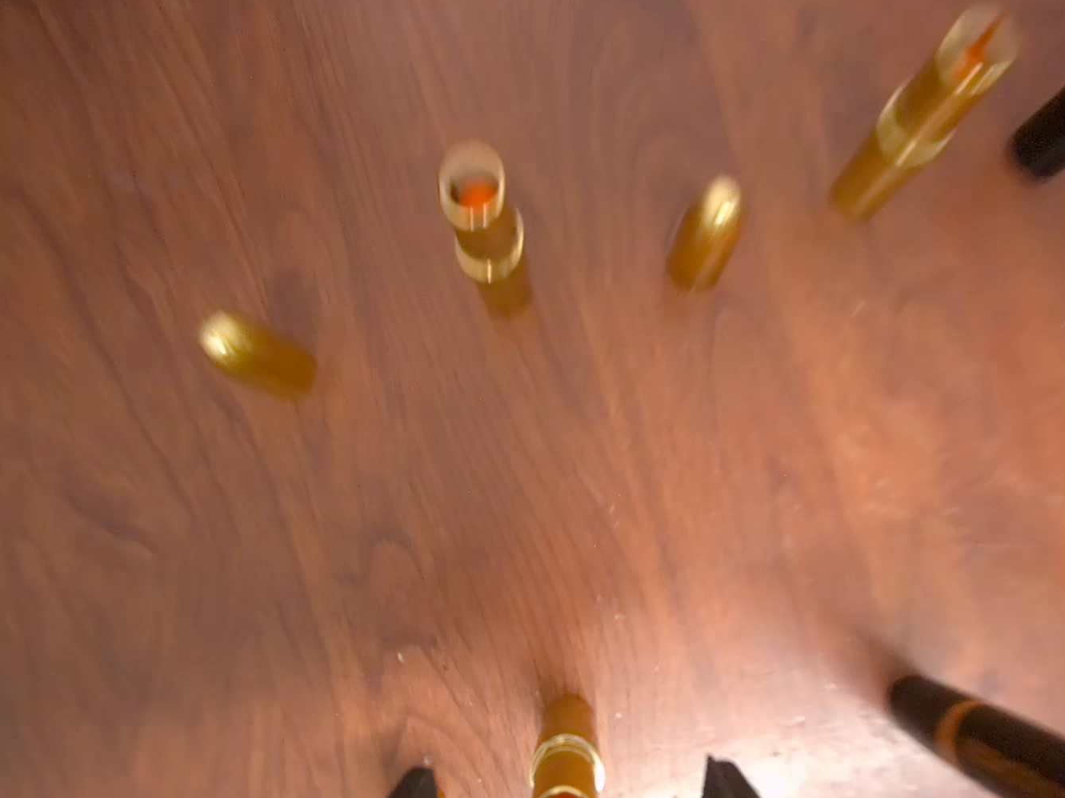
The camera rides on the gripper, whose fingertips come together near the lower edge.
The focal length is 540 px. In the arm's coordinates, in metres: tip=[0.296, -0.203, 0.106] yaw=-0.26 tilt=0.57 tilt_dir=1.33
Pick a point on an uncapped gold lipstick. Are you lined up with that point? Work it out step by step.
Uncapped gold lipstick: at (564, 781)
Spot straight below the gripper: (579, 665)
Offset right in the image ≈ -0.004 m
Offset up in the image ≈ -0.013 m
Image right, in the arm's axes = (cos(yaw), sin(yaw)) = (cos(-0.26), sin(-0.26)) = (0.966, -0.257)
Image up, in the arm's axes = (-sin(yaw), cos(yaw)) = (0.257, 0.966)
Move = offset right × image right + offset up × image up = -0.004 × (0.966, -0.257) + (-0.013) × (0.257, 0.966) = (-0.007, -0.012) m
Goal = tip + move = (0.296, -0.203) + (-0.007, -0.012) = (0.289, -0.215) m
Distance to move = √((-0.007)² + (-0.012)²) = 0.014 m
Lined up (within 0.02 m)? 0.014 < 0.02, so yes
